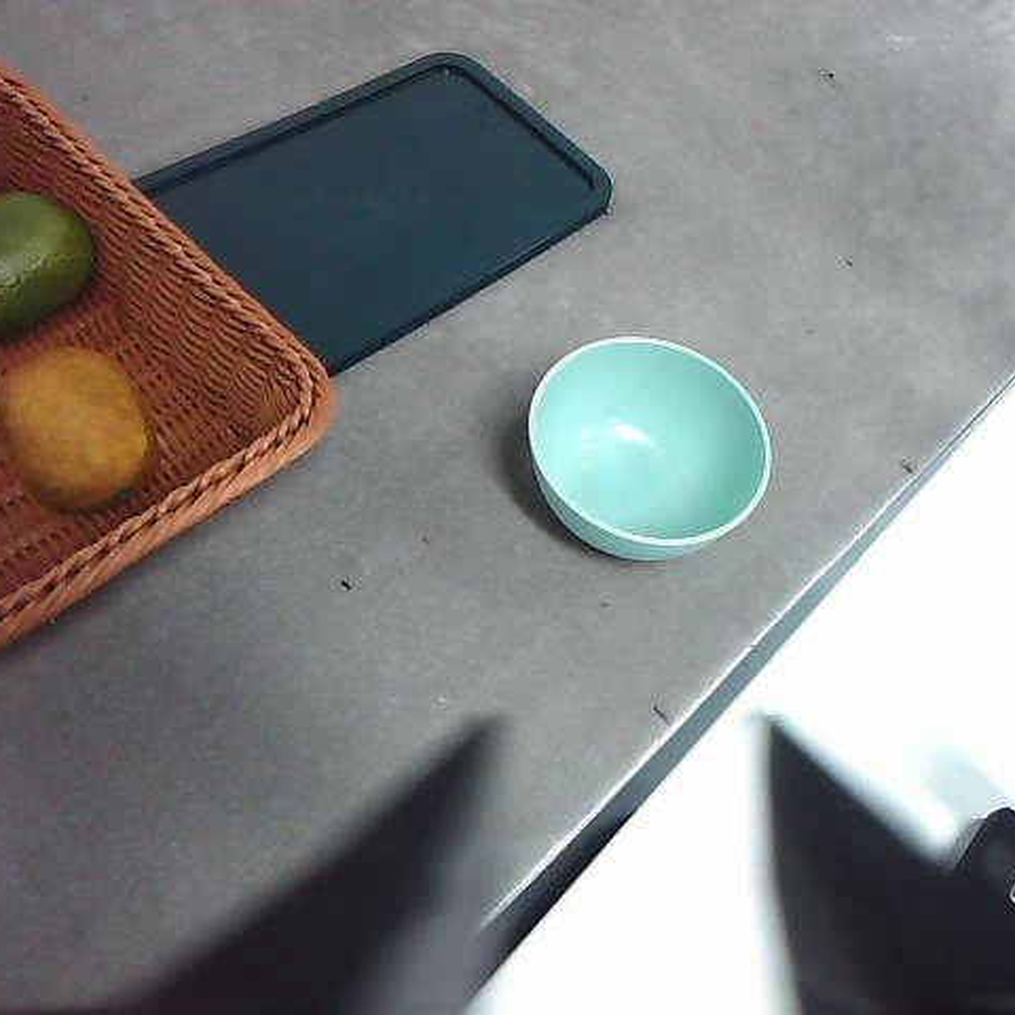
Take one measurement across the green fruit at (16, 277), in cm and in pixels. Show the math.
Real span ~ 6.2 cm
Edge pixels: (16, 193), (16, 330)
Span in pixels = 330 - 193 = 137 px
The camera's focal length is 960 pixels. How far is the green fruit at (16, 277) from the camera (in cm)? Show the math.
Distance = focal length * real span / span in pixels = 960 * 6.2 / 137 = 43.4 cm
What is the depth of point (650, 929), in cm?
39.8
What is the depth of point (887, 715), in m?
0.47
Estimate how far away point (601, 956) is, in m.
0.39
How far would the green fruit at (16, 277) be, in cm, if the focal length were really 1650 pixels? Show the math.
Distance = focal length * real span / span in pixels = 1650 * 6.2 / 137 = 74.7 cm
